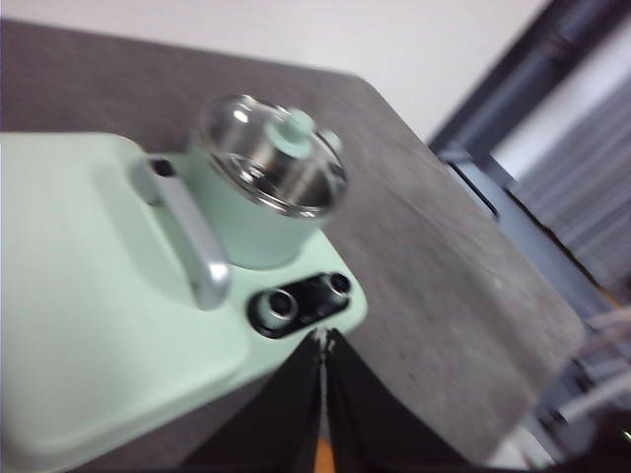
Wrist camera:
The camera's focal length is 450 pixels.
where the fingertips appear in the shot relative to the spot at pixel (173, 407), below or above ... above
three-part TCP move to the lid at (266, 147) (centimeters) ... left 5.5, up 0.1 and forward 32.8
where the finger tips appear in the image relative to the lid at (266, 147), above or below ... below
